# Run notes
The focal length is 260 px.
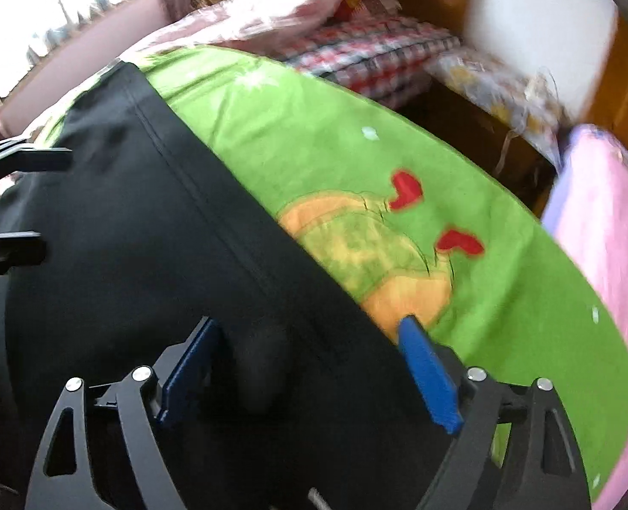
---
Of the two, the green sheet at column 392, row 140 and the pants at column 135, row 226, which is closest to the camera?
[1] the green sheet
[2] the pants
[2] the pants
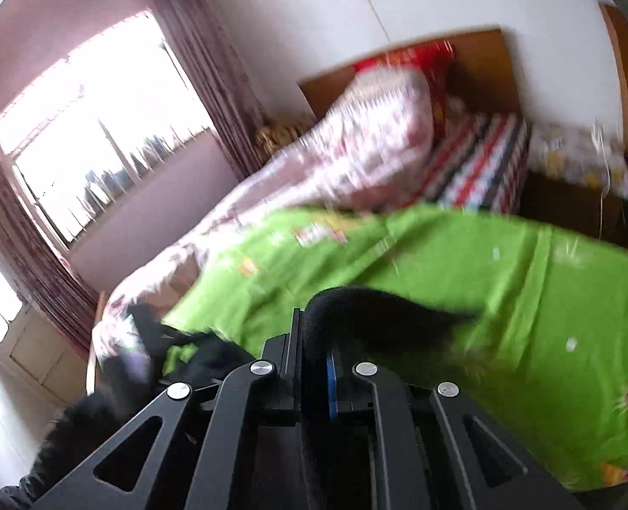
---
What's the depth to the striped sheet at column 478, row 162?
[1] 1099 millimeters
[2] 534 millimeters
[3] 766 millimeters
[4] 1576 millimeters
[3] 766 millimeters
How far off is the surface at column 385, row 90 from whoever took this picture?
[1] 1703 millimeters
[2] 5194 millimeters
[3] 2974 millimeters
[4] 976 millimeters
[4] 976 millimeters
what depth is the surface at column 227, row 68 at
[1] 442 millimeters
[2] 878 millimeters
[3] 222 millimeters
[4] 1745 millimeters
[4] 1745 millimeters
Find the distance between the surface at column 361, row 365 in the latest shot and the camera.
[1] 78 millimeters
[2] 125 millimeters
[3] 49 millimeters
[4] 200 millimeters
[1] 78 millimeters
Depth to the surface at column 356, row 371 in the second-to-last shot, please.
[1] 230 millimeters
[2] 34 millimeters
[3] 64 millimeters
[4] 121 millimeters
[4] 121 millimeters
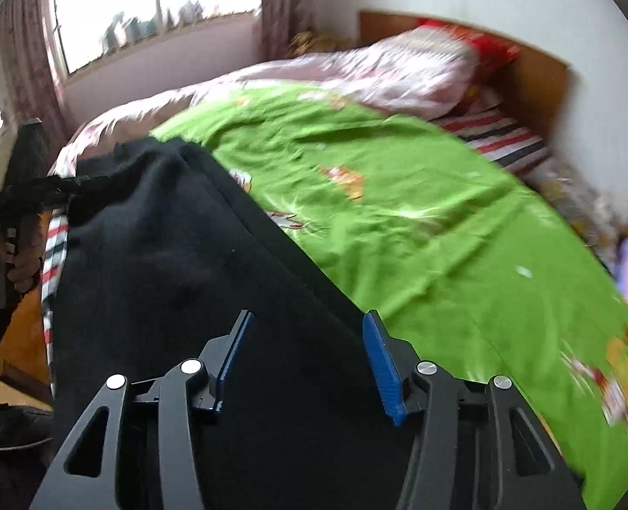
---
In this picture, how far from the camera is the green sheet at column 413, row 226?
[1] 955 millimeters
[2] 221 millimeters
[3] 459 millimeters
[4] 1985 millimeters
[2] 221 millimeters
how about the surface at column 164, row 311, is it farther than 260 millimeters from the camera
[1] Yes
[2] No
[2] No
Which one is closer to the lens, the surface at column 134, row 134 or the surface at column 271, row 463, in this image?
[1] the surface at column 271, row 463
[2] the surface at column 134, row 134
[1] the surface at column 271, row 463
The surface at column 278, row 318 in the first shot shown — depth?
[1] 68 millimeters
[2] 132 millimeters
[2] 132 millimeters
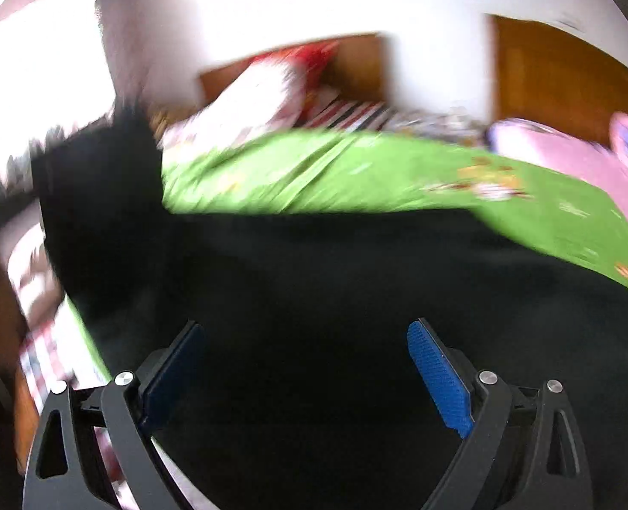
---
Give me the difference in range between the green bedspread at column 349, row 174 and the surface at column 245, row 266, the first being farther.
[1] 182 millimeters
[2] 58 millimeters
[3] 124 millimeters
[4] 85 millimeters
[3] 124 millimeters
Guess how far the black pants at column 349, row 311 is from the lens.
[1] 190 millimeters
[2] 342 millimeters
[1] 190 millimeters
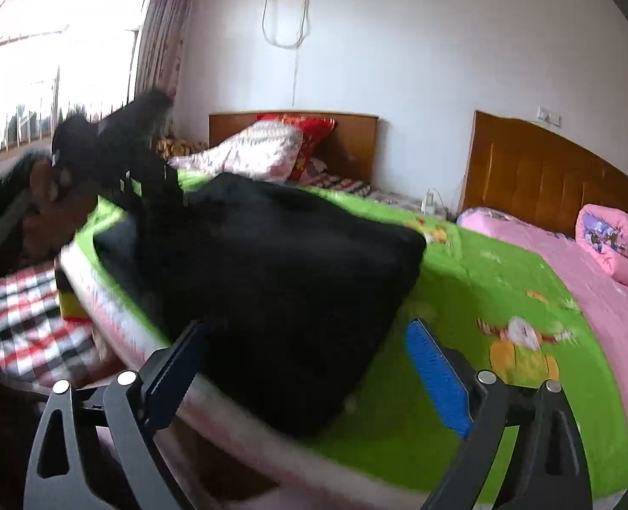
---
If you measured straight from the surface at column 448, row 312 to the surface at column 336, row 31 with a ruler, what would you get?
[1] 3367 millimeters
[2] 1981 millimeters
[2] 1981 millimeters
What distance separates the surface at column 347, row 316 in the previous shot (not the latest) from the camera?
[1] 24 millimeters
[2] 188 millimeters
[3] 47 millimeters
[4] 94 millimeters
[2] 188 millimeters
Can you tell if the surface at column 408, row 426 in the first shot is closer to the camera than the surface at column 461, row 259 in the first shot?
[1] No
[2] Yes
[2] Yes
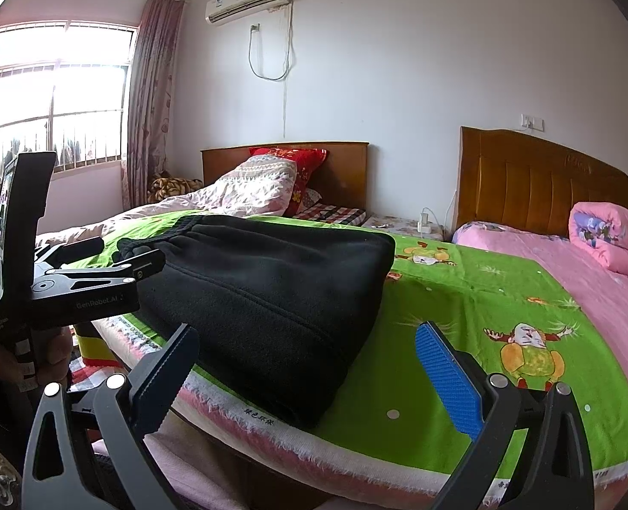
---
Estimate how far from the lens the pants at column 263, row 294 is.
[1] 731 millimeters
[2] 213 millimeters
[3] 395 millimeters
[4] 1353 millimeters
[2] 213 millimeters
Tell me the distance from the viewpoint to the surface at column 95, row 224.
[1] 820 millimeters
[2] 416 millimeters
[1] 820 millimeters
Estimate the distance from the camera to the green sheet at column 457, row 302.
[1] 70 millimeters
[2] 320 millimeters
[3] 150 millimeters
[2] 320 millimeters
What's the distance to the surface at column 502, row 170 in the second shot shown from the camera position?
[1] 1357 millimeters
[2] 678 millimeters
[2] 678 millimeters
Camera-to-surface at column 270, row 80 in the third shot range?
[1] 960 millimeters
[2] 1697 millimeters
[1] 960 millimeters
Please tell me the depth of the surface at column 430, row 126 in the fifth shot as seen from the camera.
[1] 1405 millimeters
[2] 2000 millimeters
[1] 1405 millimeters
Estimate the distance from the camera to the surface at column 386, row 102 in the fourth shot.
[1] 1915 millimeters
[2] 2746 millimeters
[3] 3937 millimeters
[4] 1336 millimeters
[4] 1336 millimeters
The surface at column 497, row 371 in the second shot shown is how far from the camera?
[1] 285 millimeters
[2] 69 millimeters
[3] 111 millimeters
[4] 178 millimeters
[4] 178 millimeters
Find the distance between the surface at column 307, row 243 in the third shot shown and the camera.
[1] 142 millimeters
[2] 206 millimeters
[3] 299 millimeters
[2] 206 millimeters
